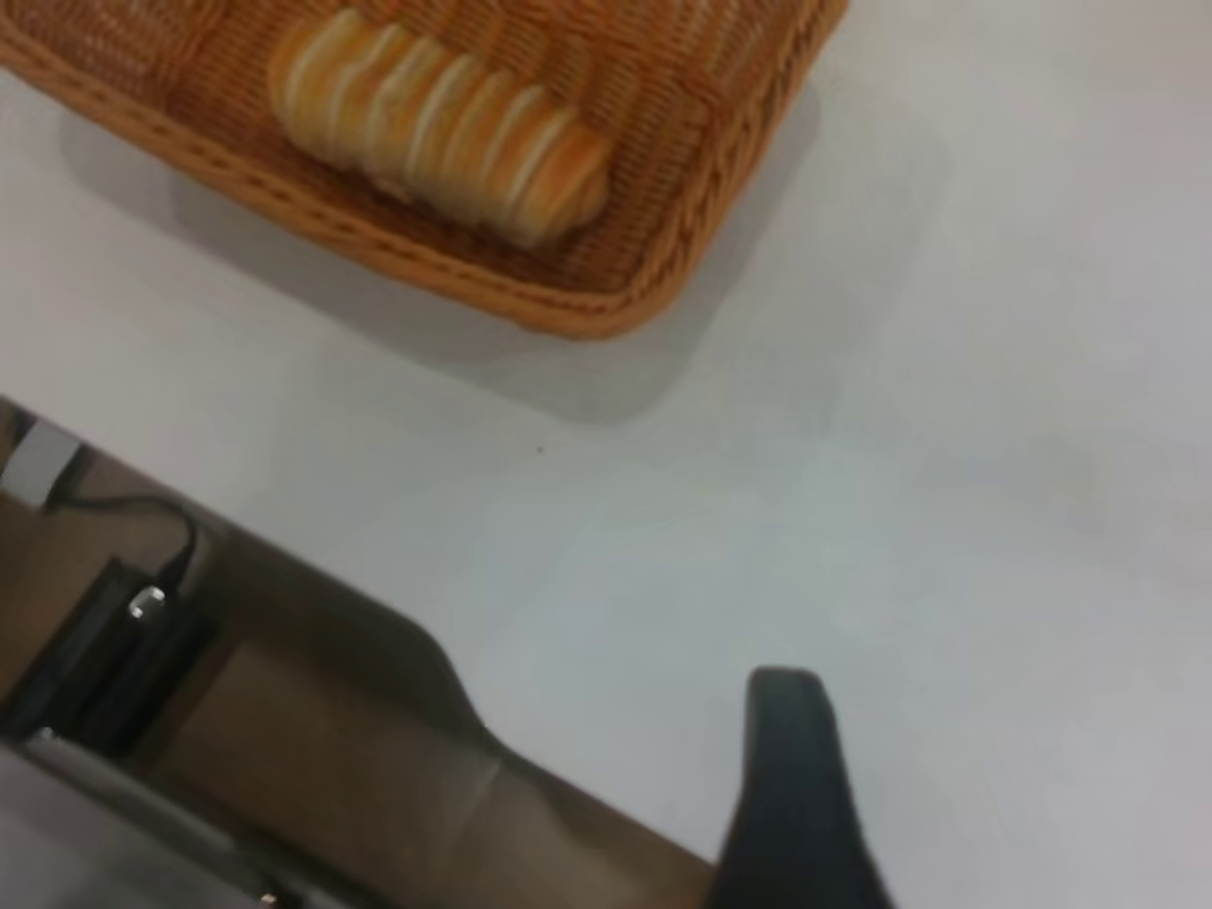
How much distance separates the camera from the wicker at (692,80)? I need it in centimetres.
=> 50.0cm
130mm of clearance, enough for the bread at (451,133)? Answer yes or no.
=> Yes
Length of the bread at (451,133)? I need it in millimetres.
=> 143mm
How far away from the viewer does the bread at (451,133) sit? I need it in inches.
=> 17.4in
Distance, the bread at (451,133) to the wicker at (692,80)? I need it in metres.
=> 0.119m
